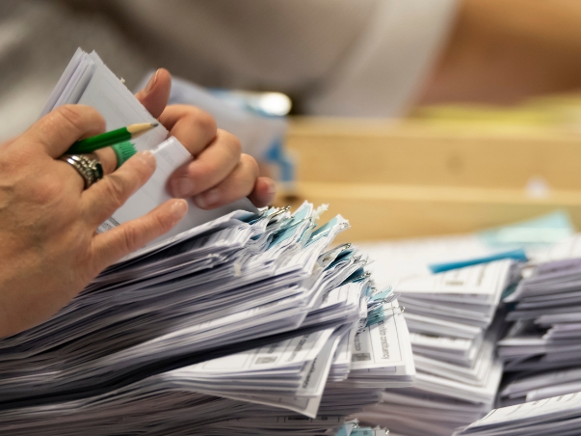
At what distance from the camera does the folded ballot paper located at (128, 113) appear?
roughly 75.7 cm
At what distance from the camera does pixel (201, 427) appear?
roughly 75.6 cm
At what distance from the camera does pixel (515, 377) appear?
roughly 87.9 cm
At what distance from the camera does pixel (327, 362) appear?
roughly 70.6 cm
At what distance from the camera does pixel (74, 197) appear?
roughly 70.4 cm
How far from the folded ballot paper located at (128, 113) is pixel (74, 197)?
roughly 7.5 cm
